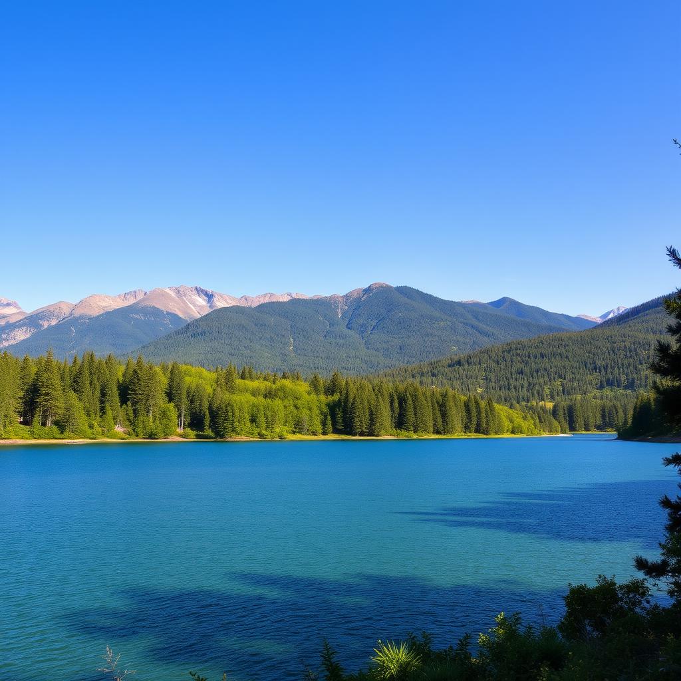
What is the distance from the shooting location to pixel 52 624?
25.5 m

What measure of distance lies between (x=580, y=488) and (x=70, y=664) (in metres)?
66.0

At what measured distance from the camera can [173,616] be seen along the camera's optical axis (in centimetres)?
2598

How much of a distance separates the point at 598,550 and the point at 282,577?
854 inches

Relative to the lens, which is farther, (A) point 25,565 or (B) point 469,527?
(B) point 469,527

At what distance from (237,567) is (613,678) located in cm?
2491

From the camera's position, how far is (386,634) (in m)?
23.5

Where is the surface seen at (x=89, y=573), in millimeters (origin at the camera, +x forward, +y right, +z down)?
(33219, -14887, 13823)

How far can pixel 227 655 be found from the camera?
21.8m

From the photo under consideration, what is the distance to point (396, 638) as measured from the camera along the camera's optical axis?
23.0 m

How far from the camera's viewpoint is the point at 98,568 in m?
34.2

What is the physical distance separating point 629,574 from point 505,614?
1053cm

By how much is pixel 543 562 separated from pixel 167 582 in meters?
22.8

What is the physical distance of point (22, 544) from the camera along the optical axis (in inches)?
1583

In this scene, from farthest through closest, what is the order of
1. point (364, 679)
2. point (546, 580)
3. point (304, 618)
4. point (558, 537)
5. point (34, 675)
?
1. point (558, 537)
2. point (546, 580)
3. point (304, 618)
4. point (34, 675)
5. point (364, 679)

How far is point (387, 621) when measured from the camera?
2511 centimetres

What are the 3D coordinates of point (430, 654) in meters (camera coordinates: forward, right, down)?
(18.17, 2.92, 10.19)

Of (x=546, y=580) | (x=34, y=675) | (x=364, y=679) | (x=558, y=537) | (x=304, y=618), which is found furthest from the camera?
(x=558, y=537)

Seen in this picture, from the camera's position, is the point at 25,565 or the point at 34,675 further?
the point at 25,565

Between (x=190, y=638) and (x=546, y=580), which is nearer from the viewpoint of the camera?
(x=190, y=638)

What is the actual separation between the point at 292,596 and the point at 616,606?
15.3 metres

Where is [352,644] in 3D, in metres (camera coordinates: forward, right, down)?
(22.70, 0.50, 12.30)

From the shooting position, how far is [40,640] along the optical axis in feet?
77.7
